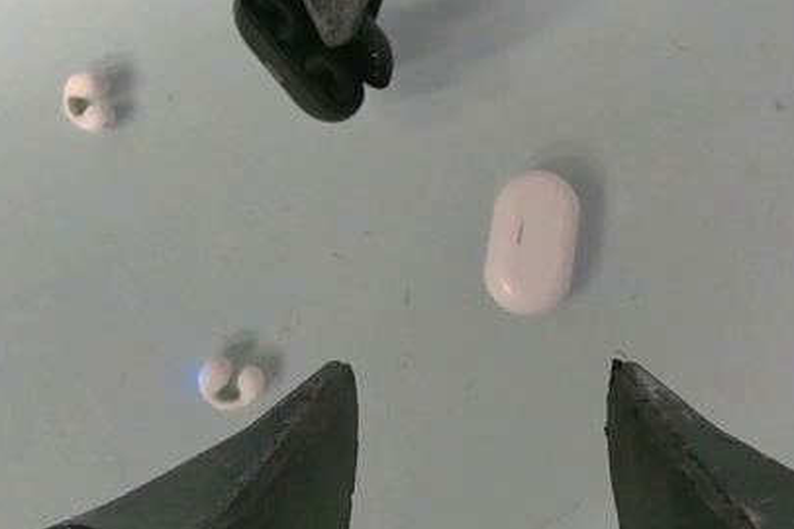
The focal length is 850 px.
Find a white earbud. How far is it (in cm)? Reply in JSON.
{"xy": [216, 375], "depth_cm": 37.0}
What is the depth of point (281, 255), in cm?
39.1
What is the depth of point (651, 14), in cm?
43.2
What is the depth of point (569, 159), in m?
0.413
